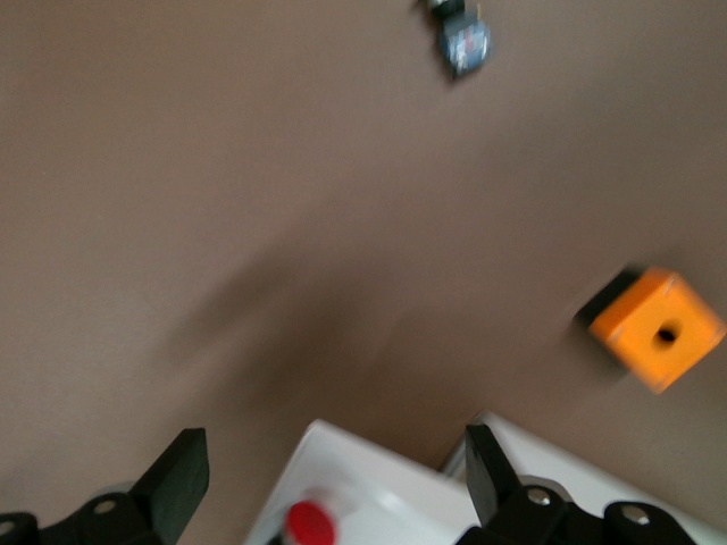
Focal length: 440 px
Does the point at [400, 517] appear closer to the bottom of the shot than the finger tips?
yes
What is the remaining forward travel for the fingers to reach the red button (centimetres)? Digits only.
12.9
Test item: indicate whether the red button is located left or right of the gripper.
left
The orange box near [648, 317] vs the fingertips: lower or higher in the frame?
higher
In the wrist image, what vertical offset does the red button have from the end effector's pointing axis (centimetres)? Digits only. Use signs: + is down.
+13.3
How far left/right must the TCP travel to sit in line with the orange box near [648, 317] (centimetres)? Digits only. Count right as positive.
+26.1
